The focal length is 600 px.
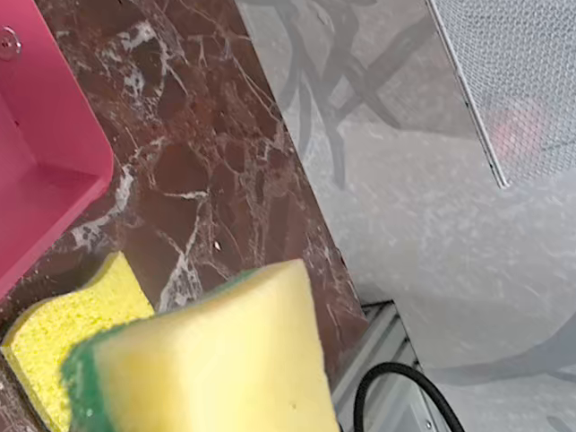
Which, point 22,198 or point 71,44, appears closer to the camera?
point 22,198

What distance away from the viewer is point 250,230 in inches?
23.88

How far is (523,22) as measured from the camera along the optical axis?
63.9 cm

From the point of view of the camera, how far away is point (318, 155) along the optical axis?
0.80m

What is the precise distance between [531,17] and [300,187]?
273mm

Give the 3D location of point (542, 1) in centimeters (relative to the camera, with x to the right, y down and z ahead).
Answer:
(23.2, -19.4, 62.9)

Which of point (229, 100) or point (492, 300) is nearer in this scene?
point (229, 100)

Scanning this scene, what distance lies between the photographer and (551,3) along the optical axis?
2.052 ft

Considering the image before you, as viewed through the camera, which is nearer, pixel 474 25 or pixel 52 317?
pixel 52 317

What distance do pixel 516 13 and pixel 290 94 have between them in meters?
0.26

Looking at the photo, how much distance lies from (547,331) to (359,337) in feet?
0.66

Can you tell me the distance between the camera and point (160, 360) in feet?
0.29

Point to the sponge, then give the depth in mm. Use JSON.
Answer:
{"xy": [229, 428], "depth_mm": 105}

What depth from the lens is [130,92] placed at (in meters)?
0.51

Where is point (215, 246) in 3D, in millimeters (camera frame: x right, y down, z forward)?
(-71, 25, 554)

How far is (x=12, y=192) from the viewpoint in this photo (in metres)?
0.28

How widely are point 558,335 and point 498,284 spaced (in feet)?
0.24

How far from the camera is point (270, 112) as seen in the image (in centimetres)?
69.3
